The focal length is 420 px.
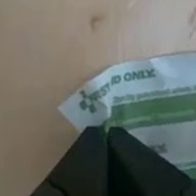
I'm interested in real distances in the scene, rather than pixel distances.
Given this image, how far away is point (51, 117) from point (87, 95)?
0.035 feet

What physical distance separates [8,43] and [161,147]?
0.05 m

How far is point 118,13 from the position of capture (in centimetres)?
10.3

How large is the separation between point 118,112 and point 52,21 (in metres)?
0.03

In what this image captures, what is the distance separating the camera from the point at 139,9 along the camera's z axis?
103mm

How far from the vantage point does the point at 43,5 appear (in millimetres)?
100

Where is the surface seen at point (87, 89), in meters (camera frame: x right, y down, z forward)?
(-0.003, -0.002, 0.104)

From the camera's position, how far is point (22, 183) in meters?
0.11

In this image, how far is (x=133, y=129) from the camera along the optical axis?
0.11 metres

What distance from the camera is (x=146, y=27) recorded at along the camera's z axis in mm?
104

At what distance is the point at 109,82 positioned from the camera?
103mm

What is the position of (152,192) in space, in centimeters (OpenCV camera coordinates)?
(0.9, 1.6, 7.2)

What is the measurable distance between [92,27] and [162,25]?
1.7 centimetres

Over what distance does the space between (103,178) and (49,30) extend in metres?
0.04

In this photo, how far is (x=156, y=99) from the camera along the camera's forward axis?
10.5cm

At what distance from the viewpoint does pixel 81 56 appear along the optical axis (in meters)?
0.10

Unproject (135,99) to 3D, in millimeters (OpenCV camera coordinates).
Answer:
(9, 0, 104)
